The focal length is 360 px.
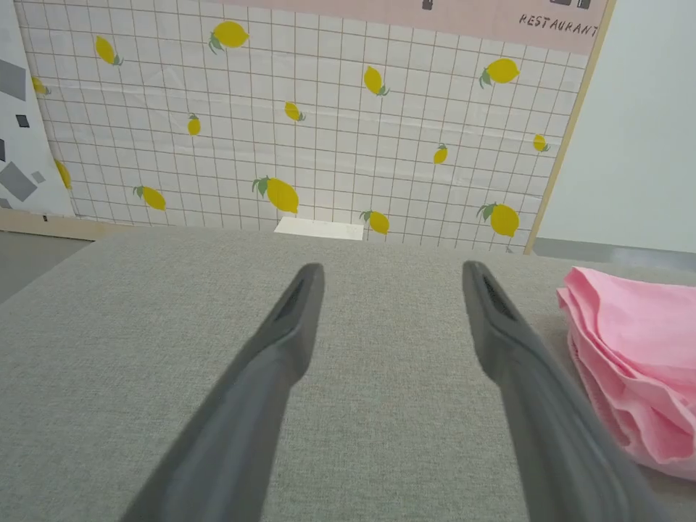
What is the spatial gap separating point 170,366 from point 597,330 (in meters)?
0.308

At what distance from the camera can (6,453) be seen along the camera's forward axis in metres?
0.206

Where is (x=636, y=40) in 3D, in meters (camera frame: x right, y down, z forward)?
(0.734, -0.563, 0.809)

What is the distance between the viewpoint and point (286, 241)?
44.1cm

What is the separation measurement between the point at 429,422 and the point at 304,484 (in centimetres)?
8.3

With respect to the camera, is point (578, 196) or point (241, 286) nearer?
point (241, 286)

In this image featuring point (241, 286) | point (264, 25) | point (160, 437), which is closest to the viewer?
point (160, 437)

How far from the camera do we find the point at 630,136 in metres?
0.934

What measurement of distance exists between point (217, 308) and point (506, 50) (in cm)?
79.4

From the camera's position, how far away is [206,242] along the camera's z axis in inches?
16.94

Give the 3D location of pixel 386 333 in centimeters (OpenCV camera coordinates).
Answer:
(3.1, 5.9, 29.7)

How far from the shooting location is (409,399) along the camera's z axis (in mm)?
241

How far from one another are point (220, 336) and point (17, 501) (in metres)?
0.140

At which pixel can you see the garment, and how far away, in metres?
[684,362], 0.228 metres

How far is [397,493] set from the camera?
7.58 inches

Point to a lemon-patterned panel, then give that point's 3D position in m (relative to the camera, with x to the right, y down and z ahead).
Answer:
(314, 123), at (-0.082, -0.330, 0.850)

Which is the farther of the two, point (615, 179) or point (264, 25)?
point (615, 179)

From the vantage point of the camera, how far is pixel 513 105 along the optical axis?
0.785 m

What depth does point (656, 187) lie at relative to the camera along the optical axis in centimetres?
100.4
